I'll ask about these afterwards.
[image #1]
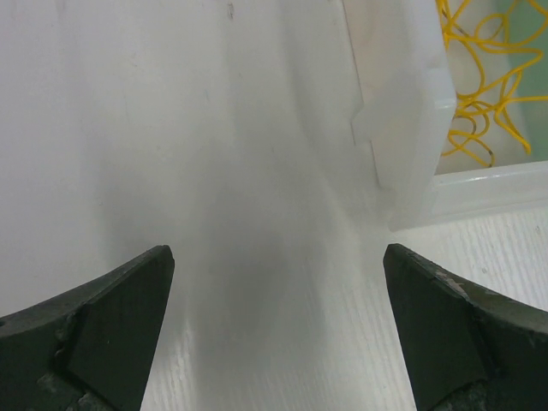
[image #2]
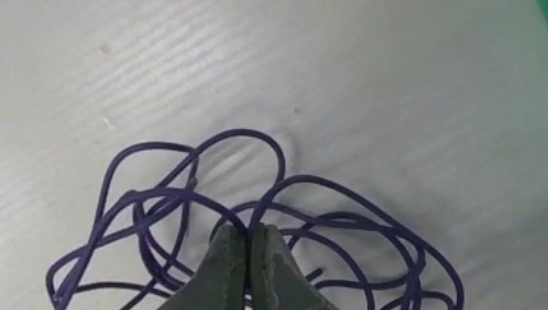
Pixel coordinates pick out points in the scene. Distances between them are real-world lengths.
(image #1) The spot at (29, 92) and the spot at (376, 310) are 21 cm apart.
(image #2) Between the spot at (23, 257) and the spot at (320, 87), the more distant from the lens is the spot at (23, 257).
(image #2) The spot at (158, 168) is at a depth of 19 cm.
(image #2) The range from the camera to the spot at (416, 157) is 17 cm.
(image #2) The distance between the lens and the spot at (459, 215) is 17 cm.
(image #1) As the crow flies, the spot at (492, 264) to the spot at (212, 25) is 21 cm.
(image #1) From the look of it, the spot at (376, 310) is 19 cm from the camera.
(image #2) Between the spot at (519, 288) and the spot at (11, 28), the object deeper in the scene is the spot at (11, 28).
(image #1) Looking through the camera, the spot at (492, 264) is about 20 cm away.
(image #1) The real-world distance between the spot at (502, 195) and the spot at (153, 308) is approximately 16 cm.
